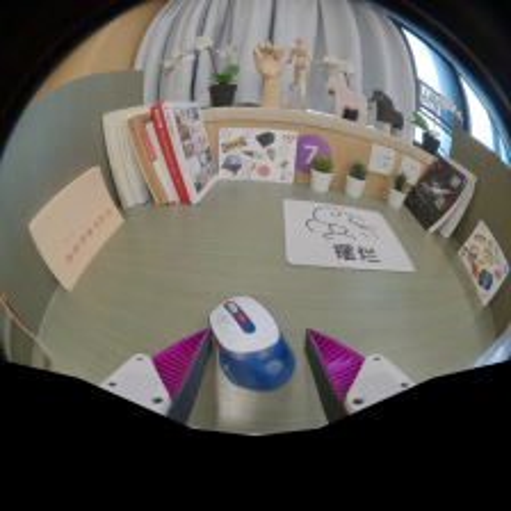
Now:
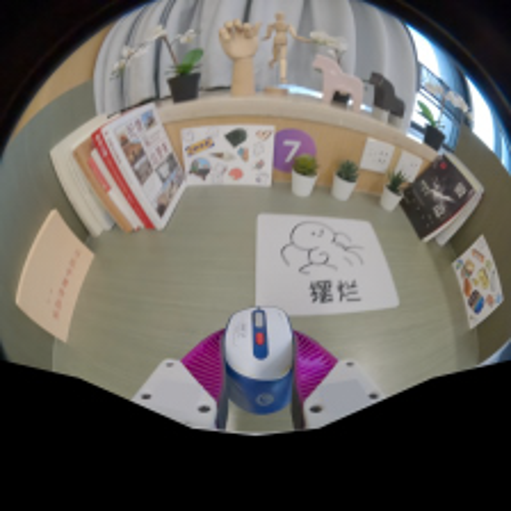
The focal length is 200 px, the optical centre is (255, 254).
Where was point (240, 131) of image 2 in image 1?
[269, 134]
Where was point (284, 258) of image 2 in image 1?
[309, 227]
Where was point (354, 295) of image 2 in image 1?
[374, 258]
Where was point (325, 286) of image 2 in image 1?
[347, 248]
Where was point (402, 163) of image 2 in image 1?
[404, 166]
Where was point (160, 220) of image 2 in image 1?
[196, 195]
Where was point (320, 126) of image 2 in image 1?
[334, 133]
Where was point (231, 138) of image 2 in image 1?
[261, 139]
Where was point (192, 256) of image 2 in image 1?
[226, 222]
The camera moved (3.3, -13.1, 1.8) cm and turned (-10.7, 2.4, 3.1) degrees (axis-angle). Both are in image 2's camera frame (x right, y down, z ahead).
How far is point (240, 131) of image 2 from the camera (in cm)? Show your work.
In image 1: (269, 134)
Lens distortion: too large to triangulate
Estimated depth ≈ 37.6 cm
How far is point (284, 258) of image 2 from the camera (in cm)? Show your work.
In image 1: (309, 227)
Lens distortion: small
Without the rotation = (309, 227) rotated by (10.7, -2.4, -3.1) degrees = (300, 185)
Disparity in y = 185 - 258 = -73 px
Pixels from centre = 185 - 254 = -69 px
Depth = (focal length × move down - pixels from centre × move ahead) / disparity = (200 × (-13.1) - (-69) × 1.8) / (-73) = (-2620 - (-124.2)) / (-73) = -2495.8 / (-73) = 34.2 cm
